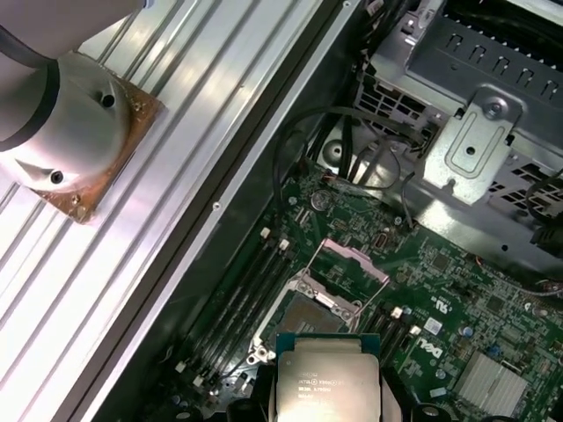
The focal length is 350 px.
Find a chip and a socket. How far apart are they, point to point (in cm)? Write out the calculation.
Chip: pixel (327, 382), depth ≈ 14.6 cm
Socket: pixel (310, 319), depth ≈ 32.0 cm
Offset across the image ≈ 2.6 cm
Depth offset = 32.0 - 14.6 = 17.4 cm
Total distance = √(offset across the image² + depth offset²) = √(2.6² + 17.4²) = 17.6 cm
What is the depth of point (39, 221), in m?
0.380
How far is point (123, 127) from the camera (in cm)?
36.5
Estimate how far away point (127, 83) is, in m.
0.383
